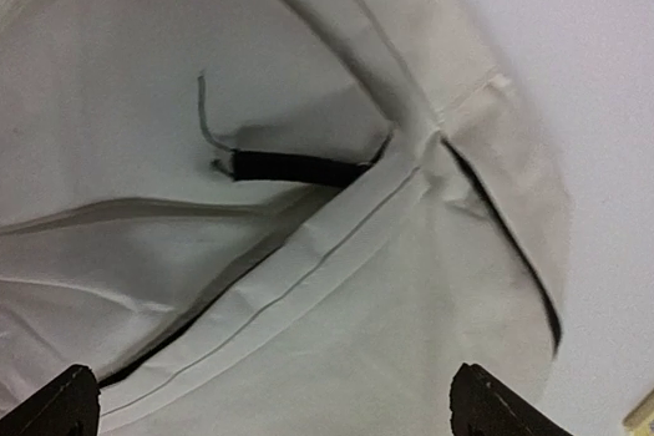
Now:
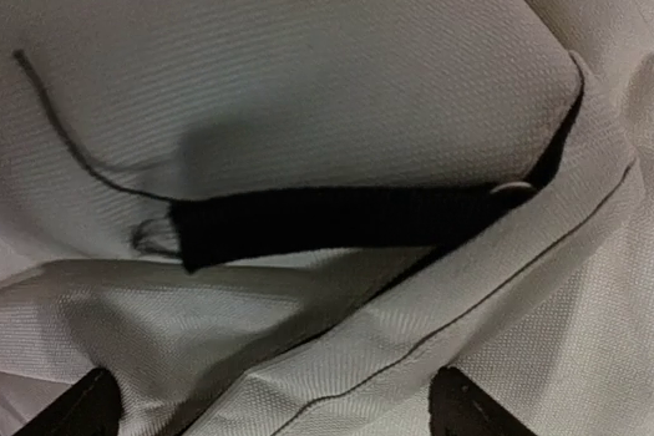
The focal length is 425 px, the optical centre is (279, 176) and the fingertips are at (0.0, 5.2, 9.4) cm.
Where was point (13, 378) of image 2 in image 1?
[42, 290]
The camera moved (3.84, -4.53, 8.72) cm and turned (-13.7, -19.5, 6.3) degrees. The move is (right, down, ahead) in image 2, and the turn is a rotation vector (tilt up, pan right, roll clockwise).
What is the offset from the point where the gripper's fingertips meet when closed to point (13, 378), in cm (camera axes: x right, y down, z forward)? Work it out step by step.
Match in image 1: (42, 290)
Lens distortion: too large to triangulate
Depth by eye ≈ 9.6 cm
Right of the camera ≈ -7.7 cm
Down from the camera ≈ 5.8 cm
Offset = (right, down, depth) - fingertips = (-7.7, 5.8, 9.6) - (0.0, 5.2, 9.4) = (-7.7, 0.6, 0.2) cm
Is that point where the fingertips would close? no
